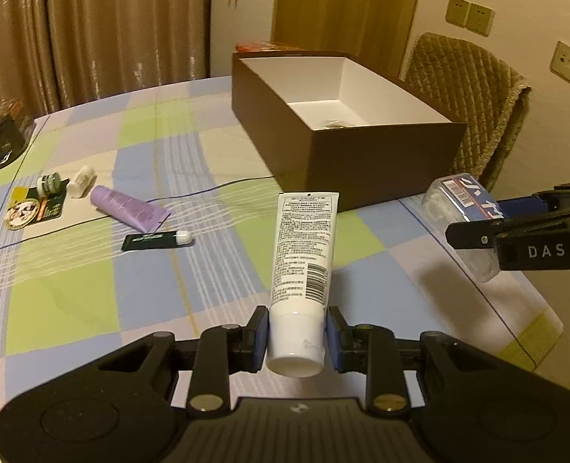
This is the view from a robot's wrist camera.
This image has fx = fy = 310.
Depth comparison of the green jar seen at (49, 183) and the tablecloth seen at (95, 288): the farther is the green jar.
The 3D distance between the small dark green tube seen at (156, 240) and the white tube seen at (303, 259) comes to 20.8 centimeters.
The distance from the camera to the purple tube seen at (127, 208) is 33.1 centimeters.
